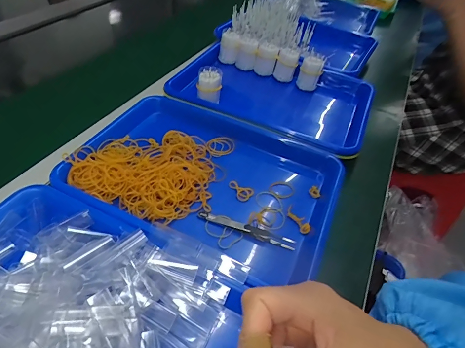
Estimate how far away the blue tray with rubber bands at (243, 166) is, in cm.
46.0
